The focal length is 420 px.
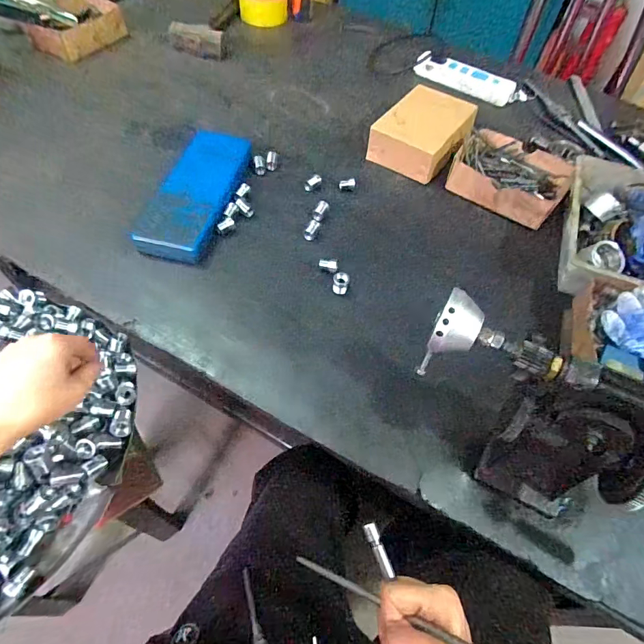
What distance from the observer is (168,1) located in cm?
94.5

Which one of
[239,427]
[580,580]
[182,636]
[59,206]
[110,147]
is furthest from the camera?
[239,427]

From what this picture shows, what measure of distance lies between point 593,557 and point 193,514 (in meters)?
0.777

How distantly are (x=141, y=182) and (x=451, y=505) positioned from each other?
0.577 metres

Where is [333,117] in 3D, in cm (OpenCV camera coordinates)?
(2.1, -37.9, 77.0)

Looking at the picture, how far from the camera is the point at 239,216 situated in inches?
23.59

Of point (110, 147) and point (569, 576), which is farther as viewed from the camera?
point (110, 147)

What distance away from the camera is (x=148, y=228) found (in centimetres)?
55.4

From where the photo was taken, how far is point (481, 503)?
41.0cm

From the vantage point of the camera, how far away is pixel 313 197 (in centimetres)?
63.5

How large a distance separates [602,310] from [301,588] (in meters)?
0.484

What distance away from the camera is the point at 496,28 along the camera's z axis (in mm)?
1255

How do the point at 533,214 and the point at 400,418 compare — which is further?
the point at 533,214

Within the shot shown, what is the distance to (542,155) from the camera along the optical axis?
0.679 metres

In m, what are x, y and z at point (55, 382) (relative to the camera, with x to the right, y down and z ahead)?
(-0.222, 0.050, 0.346)

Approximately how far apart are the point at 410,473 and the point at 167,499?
691 mm

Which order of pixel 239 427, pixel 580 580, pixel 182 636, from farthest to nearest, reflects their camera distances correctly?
pixel 239 427, pixel 182 636, pixel 580 580

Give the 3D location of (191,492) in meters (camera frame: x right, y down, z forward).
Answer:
(-0.293, 0.381, 0.930)

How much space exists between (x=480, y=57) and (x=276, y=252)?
3.847 ft

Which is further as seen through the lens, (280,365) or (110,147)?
(110,147)

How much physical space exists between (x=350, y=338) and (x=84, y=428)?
0.303 meters

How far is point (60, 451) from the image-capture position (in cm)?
41.2

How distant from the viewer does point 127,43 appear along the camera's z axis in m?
0.839
